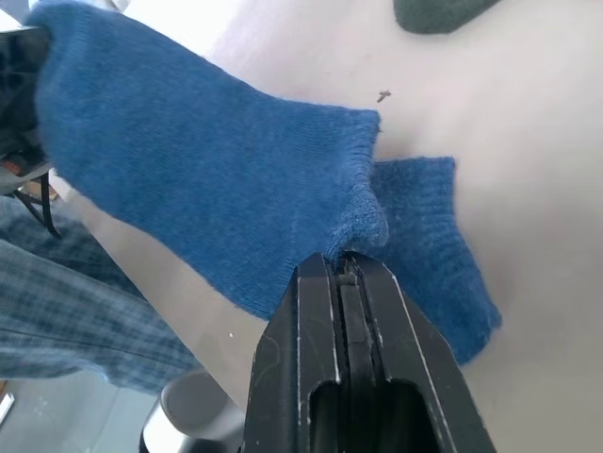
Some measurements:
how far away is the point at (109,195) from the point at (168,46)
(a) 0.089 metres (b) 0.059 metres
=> (b)
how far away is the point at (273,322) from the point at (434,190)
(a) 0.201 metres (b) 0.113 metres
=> (b)
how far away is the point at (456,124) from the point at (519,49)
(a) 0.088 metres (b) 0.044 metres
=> (b)
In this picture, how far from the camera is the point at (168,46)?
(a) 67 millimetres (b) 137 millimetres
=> (b)
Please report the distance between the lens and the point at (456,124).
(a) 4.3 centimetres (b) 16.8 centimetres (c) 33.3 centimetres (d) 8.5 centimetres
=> (b)
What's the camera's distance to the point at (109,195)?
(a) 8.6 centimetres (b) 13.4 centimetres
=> (b)
